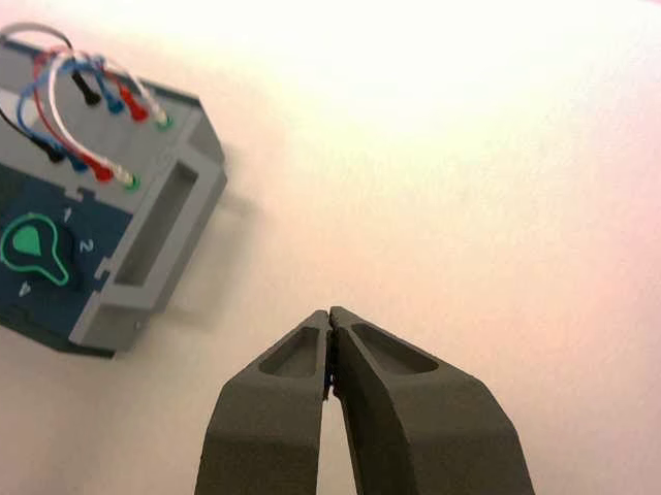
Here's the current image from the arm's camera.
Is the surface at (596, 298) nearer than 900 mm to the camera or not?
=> Yes.
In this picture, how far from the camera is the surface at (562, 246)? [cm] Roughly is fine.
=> 39 cm.
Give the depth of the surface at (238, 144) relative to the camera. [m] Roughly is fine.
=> 0.43 m.
